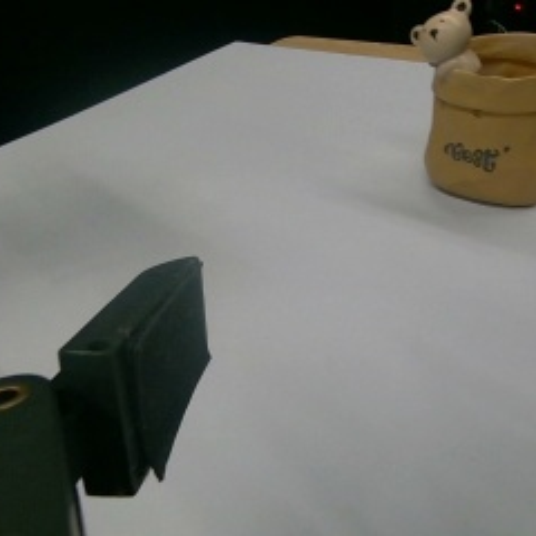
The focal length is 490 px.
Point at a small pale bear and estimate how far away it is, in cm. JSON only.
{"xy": [438, 36], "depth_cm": 24.5}
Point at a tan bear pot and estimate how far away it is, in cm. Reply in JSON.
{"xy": [501, 112], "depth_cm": 24.7}
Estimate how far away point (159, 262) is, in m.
0.297
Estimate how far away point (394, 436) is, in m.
0.185
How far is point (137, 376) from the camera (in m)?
0.068
